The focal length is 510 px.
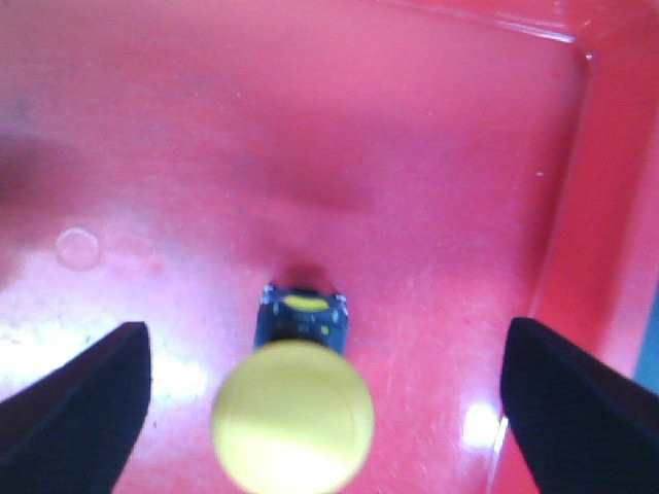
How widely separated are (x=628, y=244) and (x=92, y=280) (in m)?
0.193

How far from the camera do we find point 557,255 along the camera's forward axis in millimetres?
198

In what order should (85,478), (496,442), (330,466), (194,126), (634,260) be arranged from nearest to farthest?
1. (85,478)
2. (330,466)
3. (634,260)
4. (194,126)
5. (496,442)

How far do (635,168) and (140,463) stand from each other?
0.710ft

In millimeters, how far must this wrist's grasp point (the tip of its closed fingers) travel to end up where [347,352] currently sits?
85

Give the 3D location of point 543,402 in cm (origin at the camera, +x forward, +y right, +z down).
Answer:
(9.2, 3.8, 3.1)

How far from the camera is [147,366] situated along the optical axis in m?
0.106

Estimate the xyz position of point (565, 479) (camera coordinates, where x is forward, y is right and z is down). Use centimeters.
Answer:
(8.8, 4.0, 4.2)

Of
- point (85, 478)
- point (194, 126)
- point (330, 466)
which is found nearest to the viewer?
point (85, 478)

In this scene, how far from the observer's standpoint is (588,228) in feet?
0.614

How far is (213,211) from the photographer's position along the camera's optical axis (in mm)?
195

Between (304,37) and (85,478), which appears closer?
(85,478)

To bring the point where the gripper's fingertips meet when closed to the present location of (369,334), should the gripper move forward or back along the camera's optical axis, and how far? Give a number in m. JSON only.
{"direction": "forward", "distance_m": 0.082}

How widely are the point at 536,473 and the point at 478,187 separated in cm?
11.6

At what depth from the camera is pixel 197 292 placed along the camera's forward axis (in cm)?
19.8

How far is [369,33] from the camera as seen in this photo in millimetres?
191

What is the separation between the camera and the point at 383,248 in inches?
7.85

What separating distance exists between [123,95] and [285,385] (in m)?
0.128

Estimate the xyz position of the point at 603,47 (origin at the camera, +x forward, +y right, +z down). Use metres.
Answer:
(0.187, 0.100, -0.067)

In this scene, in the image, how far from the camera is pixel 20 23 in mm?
187

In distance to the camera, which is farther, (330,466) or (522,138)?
(522,138)

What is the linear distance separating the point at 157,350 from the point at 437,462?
12.1 centimetres

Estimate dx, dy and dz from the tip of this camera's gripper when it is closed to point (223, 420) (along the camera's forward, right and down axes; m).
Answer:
(0.003, -0.025, 0.015)

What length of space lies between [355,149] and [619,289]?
0.340ft

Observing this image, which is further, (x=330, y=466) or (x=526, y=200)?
(x=526, y=200)

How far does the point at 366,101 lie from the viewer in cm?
19.4

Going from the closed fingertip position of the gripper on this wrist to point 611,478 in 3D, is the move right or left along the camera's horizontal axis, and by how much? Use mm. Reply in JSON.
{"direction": "right", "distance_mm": 41}
